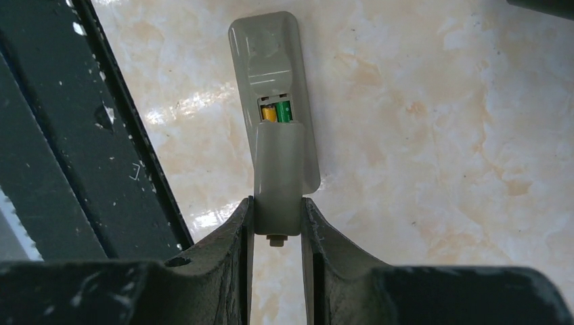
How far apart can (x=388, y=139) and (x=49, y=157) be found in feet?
0.88

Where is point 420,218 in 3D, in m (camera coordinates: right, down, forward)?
(0.113, 0.046, 0.249)

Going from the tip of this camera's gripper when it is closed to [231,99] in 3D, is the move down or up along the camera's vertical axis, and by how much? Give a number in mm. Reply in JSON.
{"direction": "up", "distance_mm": 71}

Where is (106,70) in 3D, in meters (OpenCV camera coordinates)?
(-0.137, -0.072, 0.220)

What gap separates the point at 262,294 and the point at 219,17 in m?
0.23

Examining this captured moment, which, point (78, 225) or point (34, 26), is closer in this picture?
point (34, 26)

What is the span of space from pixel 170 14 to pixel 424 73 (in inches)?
7.63

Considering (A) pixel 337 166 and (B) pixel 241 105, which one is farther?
(A) pixel 337 166

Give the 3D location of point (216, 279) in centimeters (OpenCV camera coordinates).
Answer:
(-1.4, 2.3, 5.8)

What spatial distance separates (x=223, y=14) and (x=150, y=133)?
4.19 inches

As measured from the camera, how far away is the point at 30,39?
0.21m

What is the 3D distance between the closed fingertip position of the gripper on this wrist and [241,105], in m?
0.10

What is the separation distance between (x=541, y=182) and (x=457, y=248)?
8.7cm

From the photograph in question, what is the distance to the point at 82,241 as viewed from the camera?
24.4 cm

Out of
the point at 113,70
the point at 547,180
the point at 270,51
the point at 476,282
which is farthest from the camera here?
the point at 547,180

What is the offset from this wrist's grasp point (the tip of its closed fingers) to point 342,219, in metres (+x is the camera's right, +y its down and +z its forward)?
(0.051, 0.026, 0.100)

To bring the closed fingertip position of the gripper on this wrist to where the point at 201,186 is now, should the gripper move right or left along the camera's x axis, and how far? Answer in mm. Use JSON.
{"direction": "left", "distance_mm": 67}

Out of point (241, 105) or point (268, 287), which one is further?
point (268, 287)

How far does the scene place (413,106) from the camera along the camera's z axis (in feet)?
0.74

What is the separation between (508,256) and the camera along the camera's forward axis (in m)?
0.26

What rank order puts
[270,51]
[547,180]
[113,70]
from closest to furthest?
[270,51], [113,70], [547,180]

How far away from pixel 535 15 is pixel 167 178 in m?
0.31

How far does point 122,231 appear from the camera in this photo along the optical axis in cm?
24.7

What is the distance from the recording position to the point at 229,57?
0.22 metres

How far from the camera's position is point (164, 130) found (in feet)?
0.76

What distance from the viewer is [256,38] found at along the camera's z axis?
0.645 ft

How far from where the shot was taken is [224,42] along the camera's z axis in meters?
0.22
